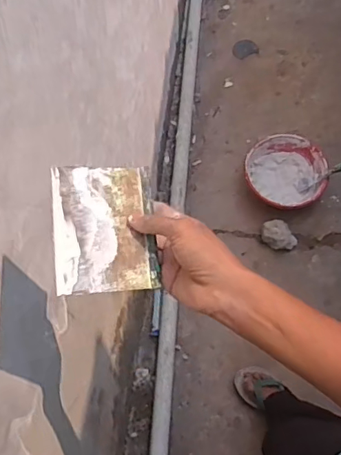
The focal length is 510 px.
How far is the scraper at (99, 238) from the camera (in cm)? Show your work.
Endpoints: (105, 167), (105, 292)
Real size ≈ 11.2 cm
Size in the image = 292 - 167 = 125 px
Depth = focal length × real size / size in the image = 510 × 11.2 / 125 = 45.7 cm
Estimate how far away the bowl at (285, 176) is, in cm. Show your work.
Endpoints: (243, 171), (327, 171)
Real size ≈ 26.3 cm
Size in the image = 327 - 243 = 84 px
Depth = focal length × real size / size in the image = 510 × 26.3 / 84 = 159.7 cm
